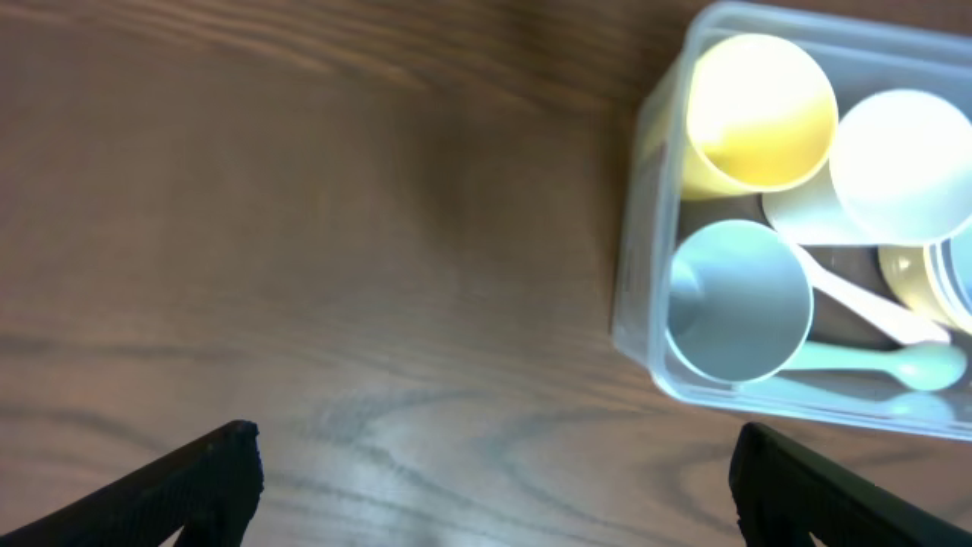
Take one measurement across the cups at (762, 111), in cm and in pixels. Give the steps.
Real size ~ 7.4 cm
Edge pixels: (762, 35), (762, 190)
Size in the image = 190 - 35 = 155 px
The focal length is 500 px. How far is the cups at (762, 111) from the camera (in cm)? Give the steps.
Distance = focal length * real size / size in the image = 500 * 7.4 / 155 = 23.9 cm
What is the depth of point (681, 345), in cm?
29.9
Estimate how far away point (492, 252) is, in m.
0.31
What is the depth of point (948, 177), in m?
0.24
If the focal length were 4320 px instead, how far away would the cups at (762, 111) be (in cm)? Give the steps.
Distance = focal length * real size / size in the image = 4320 * 7.4 / 155 = 206.2 cm
